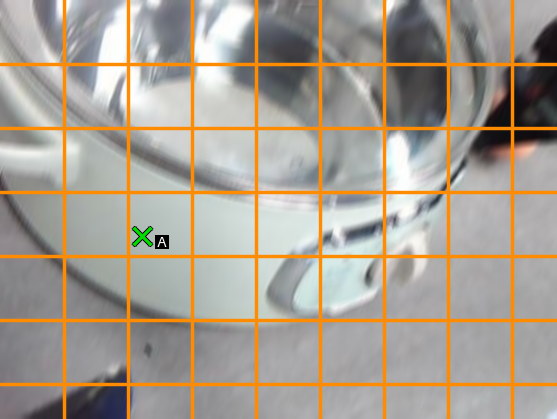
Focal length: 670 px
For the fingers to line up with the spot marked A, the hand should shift 93 millimetres left.
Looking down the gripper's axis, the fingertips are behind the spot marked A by 157 millimetres.
